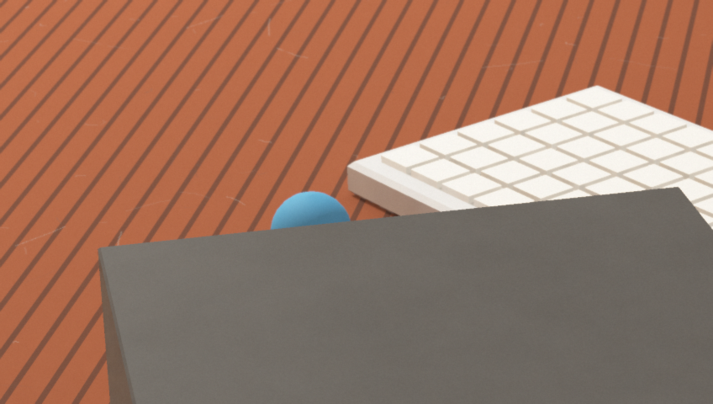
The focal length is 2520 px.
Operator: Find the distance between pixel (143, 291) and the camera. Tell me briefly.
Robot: That's 27.8 inches.
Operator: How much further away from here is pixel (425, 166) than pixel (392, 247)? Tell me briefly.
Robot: Around 9.3 inches deeper.
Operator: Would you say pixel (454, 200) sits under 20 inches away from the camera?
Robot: No
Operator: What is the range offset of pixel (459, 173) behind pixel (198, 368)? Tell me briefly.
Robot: Depth difference is 11.6 inches.
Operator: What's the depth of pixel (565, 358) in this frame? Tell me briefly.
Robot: Roughly 25.9 inches from the viewpoint.
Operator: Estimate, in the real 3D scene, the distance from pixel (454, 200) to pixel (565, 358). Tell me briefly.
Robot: Estimated: 11.2 inches.
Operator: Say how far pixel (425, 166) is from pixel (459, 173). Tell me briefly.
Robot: roughly 0.6 inches
